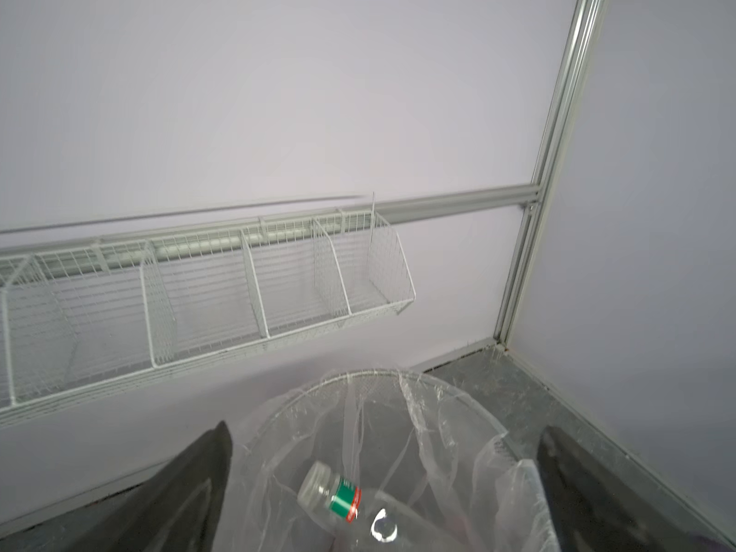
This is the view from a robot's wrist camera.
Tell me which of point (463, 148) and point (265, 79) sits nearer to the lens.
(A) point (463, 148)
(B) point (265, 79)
(B)

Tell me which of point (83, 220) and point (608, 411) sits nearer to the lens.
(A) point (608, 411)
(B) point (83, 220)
(B)

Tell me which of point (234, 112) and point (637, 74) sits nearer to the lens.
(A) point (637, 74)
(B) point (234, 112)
(B)

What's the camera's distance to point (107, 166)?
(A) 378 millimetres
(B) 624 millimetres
(A)

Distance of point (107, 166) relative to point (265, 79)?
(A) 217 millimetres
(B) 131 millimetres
(A)

